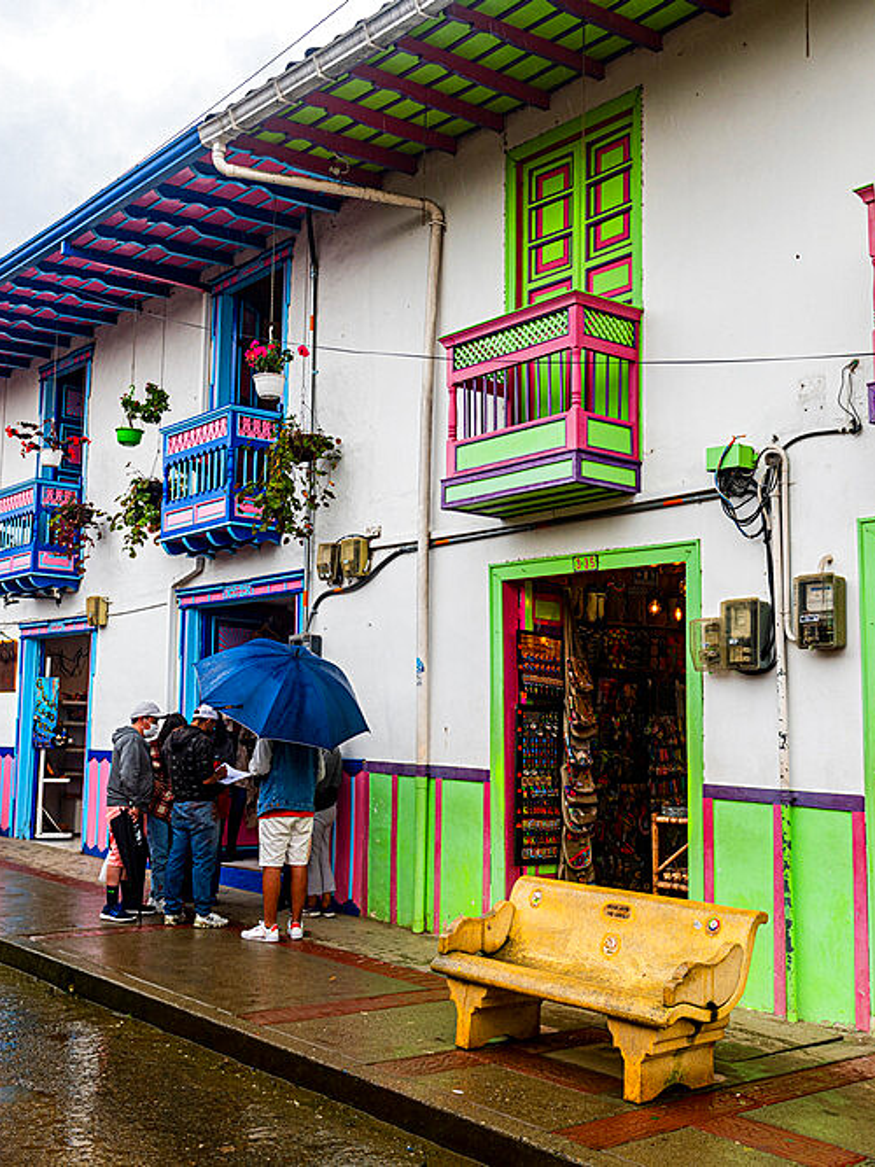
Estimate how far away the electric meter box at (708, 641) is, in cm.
780.1
